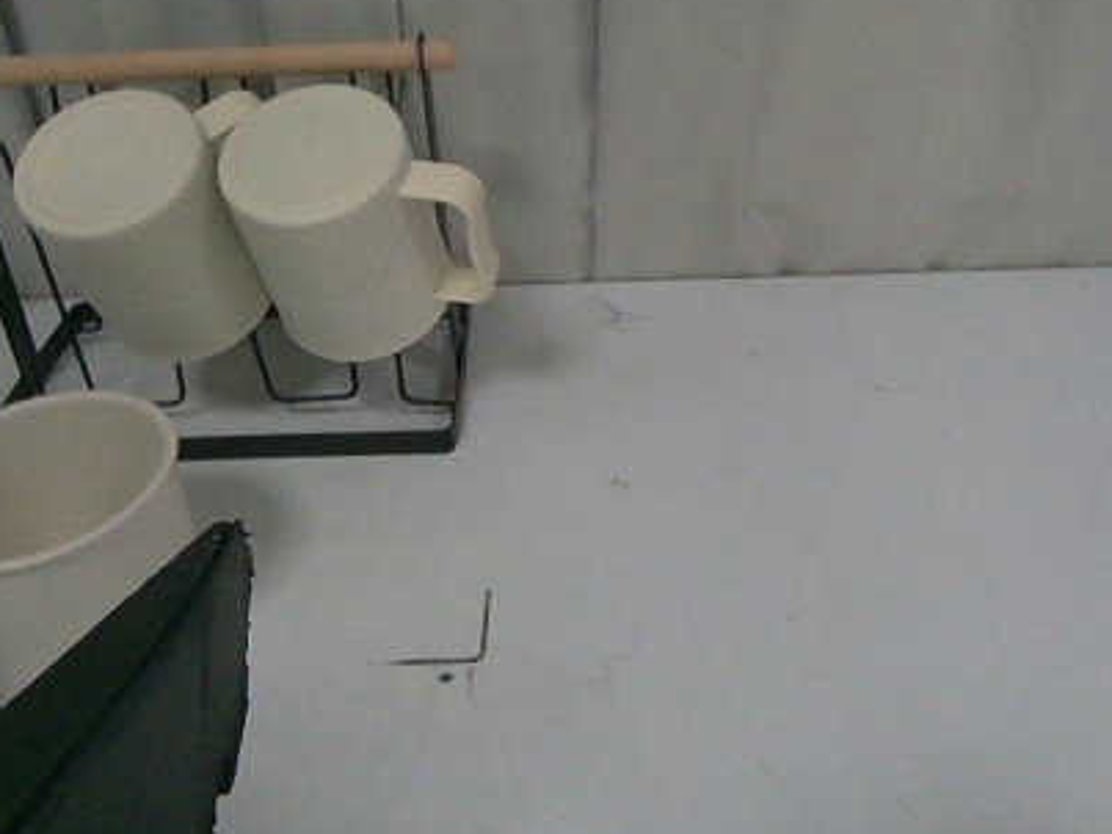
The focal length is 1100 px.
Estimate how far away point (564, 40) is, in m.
0.55
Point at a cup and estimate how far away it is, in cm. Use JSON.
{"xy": [329, 191], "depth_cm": 42.2}
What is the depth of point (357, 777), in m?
0.37
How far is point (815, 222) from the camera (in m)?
0.63
